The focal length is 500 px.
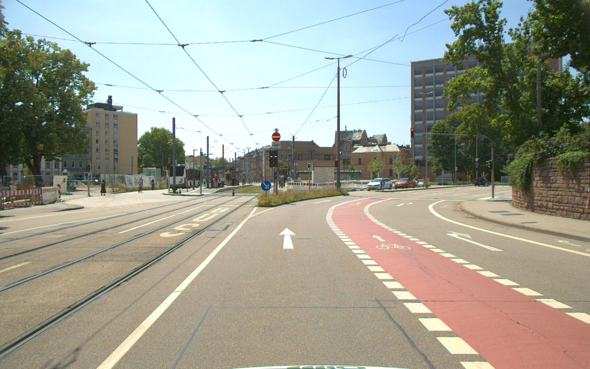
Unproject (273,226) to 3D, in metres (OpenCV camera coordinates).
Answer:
(-0.90, 1.46, 17.09)

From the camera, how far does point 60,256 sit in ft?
33.8

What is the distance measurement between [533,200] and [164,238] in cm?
1826

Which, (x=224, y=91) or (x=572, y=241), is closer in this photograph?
(x=572, y=241)

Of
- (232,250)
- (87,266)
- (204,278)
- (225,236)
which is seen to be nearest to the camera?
(204,278)

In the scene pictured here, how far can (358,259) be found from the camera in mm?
10109

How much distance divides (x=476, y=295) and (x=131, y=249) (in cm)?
774

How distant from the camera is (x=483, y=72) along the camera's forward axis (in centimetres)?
3993

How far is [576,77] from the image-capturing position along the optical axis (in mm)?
34405

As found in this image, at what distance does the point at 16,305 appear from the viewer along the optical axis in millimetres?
6295

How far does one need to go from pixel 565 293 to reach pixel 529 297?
781 millimetres

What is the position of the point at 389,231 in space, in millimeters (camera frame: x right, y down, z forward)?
(2864, 1513, 15930)

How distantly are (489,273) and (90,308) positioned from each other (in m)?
6.37

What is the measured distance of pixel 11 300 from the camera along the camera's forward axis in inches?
258

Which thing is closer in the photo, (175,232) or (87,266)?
(87,266)

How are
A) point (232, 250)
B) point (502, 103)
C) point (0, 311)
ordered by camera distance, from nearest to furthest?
point (0, 311) → point (232, 250) → point (502, 103)

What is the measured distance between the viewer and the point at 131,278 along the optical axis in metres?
8.09

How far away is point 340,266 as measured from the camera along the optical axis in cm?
933

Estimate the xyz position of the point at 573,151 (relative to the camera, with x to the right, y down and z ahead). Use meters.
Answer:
(12.61, -1.31, 22.84)

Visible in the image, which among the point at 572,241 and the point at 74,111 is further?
the point at 74,111

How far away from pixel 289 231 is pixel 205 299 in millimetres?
8911

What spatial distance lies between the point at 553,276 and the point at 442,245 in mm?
3991

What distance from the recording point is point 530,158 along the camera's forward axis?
23807 mm
